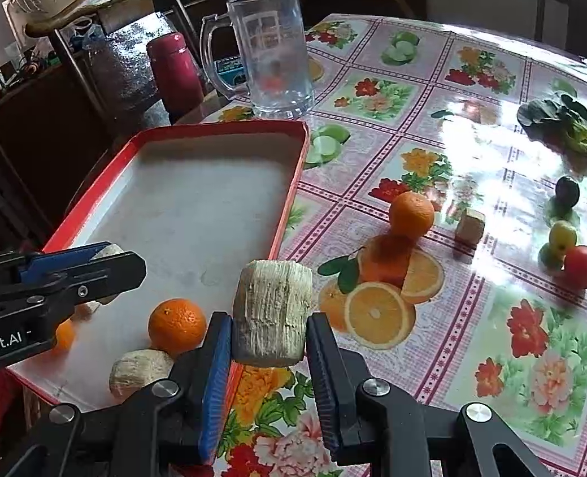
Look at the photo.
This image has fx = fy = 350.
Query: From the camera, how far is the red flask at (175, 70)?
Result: 48.2cm
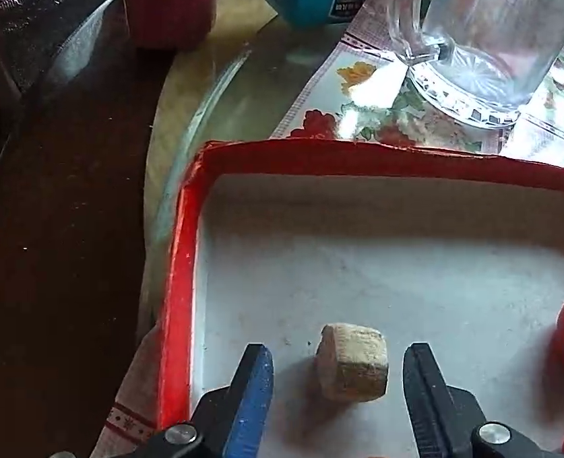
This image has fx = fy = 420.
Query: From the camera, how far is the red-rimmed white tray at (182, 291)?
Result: 12.4cm
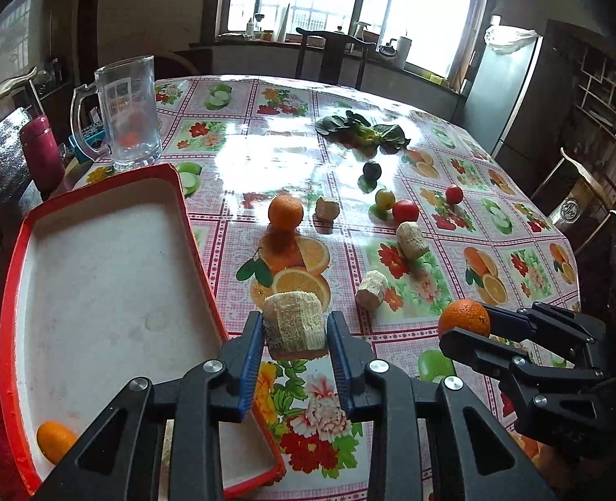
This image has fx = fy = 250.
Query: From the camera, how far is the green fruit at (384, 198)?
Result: 28.7cm
